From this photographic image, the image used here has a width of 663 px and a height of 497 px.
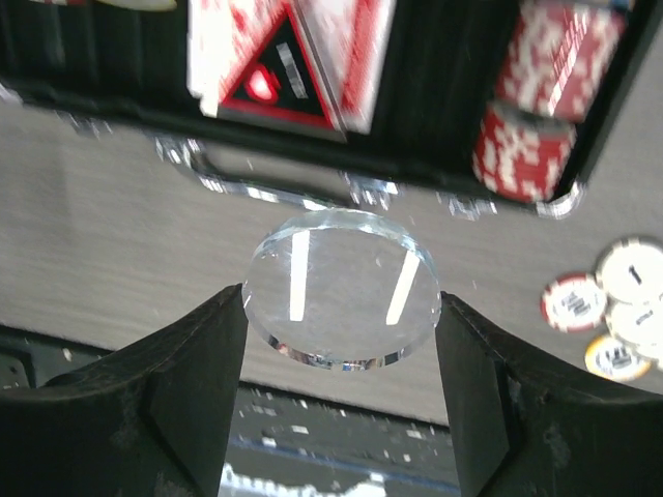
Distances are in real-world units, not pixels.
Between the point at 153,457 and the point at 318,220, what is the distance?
0.080 metres

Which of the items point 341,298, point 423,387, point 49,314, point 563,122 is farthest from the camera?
point 49,314

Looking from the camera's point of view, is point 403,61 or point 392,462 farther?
point 392,462

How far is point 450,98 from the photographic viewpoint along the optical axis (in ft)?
0.680

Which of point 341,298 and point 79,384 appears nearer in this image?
point 79,384

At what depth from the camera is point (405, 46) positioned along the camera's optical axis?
0.647 feet

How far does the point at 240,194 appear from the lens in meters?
0.272

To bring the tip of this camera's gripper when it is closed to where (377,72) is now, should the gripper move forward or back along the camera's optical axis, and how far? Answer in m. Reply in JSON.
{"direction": "forward", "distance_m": 0.053}

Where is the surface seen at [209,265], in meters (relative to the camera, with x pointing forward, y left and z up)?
(0.301, 0.081, -0.011)

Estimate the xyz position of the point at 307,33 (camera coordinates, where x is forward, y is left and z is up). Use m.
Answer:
(0.195, 0.010, 0.093)

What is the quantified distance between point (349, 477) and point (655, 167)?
32.0 cm

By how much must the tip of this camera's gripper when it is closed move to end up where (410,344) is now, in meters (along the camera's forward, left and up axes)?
(0.001, -0.024, -0.015)

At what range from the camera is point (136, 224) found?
0.296m

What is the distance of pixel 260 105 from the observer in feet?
0.690

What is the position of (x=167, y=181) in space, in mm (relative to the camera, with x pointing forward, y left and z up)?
(277, 100, 41)

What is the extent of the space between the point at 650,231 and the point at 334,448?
277mm

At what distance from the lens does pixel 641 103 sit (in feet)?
0.689

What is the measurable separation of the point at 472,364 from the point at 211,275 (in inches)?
9.30

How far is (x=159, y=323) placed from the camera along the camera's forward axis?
13.18 inches

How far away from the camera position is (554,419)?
5.9cm

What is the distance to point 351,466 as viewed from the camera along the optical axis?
0.370m

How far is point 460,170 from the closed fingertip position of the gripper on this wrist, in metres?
0.098

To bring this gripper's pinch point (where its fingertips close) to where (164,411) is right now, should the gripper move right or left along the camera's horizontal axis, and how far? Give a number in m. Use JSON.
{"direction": "left", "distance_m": 0.032}

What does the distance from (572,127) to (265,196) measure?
0.527ft

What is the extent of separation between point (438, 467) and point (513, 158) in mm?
270

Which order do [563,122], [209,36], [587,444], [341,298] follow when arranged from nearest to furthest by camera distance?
[587,444] < [341,298] < [563,122] < [209,36]

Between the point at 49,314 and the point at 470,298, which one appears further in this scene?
the point at 49,314
